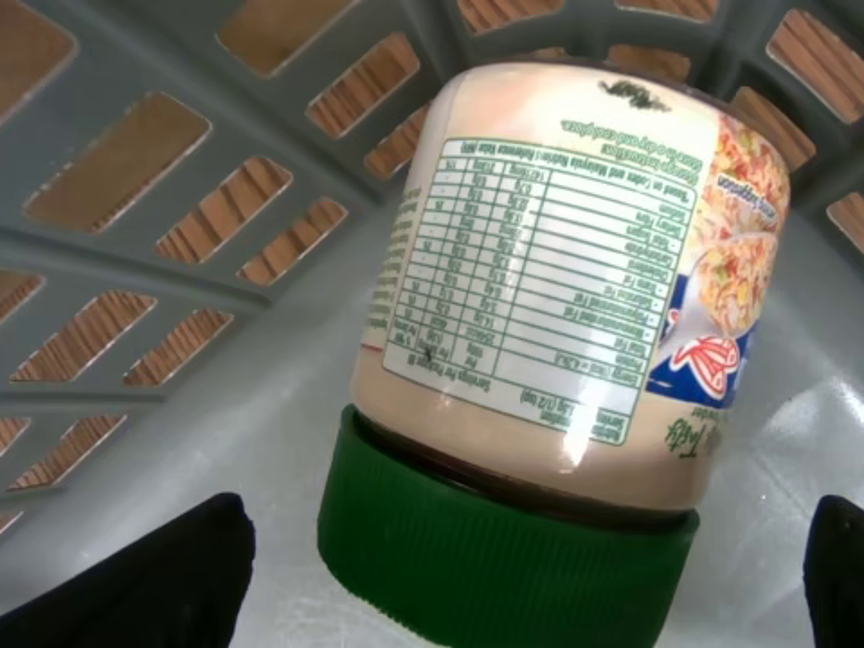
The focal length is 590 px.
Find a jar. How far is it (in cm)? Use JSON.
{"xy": [584, 249], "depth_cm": 7.9}
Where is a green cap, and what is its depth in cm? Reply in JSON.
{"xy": [492, 575], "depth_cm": 7.8}
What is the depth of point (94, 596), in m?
0.065
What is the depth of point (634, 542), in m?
0.082
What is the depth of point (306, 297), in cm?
14.6
